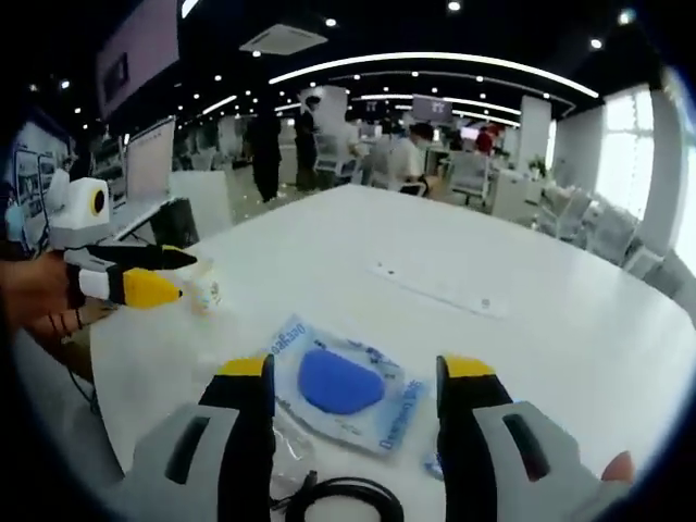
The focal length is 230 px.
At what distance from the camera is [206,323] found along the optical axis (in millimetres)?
318

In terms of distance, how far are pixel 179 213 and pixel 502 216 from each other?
3490 millimetres

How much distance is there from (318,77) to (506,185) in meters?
4.730

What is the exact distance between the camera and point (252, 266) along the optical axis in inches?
18.53

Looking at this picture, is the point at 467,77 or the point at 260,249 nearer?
the point at 260,249

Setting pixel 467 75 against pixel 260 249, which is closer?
pixel 260 249

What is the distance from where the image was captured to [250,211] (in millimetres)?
3086

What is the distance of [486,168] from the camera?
243.5 cm

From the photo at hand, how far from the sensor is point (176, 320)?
312 mm

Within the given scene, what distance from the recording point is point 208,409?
0.178ft

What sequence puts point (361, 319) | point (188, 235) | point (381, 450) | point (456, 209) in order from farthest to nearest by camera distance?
point (188, 235)
point (456, 209)
point (361, 319)
point (381, 450)

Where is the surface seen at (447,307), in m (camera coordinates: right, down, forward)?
(0.164, 0.089, 0.372)

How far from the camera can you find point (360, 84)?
14.844 ft

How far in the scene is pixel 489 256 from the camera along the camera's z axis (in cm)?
52.6

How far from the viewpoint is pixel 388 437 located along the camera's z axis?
17.4 cm

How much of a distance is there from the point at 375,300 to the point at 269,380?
1.040 ft

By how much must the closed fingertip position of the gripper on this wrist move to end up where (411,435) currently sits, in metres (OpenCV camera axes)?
(0.052, 0.141, 0.062)

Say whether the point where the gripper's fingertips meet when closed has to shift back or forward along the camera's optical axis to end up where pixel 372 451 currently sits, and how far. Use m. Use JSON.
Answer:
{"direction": "forward", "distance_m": 0.046}

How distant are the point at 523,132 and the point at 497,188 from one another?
298.2 centimetres

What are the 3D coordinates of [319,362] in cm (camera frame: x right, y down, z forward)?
(-4.3, 13.4, 26.7)

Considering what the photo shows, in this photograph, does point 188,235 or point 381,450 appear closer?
point 381,450

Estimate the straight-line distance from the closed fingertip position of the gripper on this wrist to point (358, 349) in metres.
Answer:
0.178

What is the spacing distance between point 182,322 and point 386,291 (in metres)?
0.377

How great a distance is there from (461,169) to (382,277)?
2.852 m

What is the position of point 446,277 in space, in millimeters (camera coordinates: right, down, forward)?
(191, 45, 448)

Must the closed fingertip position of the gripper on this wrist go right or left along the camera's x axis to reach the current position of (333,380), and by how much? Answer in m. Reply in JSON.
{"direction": "left", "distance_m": 0.035}

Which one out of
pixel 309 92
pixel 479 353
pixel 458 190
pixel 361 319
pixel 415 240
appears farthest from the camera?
pixel 309 92
